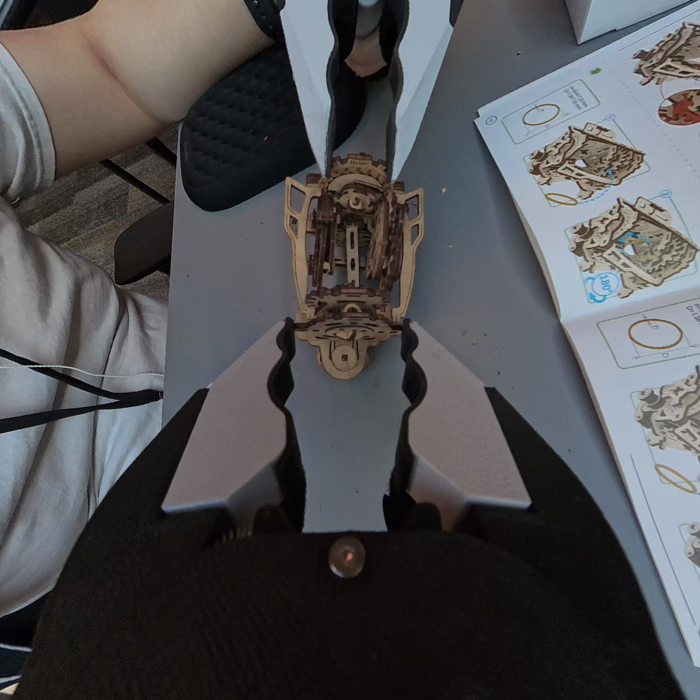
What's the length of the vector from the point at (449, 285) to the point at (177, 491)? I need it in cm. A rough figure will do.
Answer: around 17 centimetres
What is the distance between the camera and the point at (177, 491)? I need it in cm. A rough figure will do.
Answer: around 6 centimetres
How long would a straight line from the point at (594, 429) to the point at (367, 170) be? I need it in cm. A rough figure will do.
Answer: around 17 centimetres
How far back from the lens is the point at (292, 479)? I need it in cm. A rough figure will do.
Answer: around 8 centimetres
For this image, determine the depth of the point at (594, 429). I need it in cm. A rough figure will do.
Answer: around 15 centimetres
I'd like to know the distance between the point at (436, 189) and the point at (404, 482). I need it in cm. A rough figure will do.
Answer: around 20 centimetres
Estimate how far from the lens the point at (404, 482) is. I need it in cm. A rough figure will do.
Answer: around 8 centimetres
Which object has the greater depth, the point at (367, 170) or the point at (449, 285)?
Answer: the point at (449, 285)
